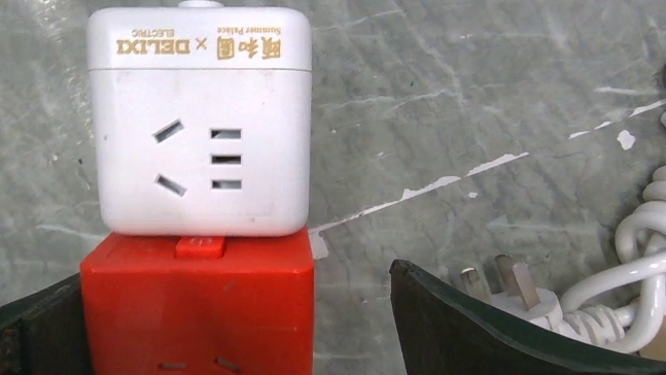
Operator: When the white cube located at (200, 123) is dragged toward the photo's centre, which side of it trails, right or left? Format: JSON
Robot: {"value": "left"}
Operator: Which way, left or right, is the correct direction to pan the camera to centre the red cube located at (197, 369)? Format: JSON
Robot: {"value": "left"}
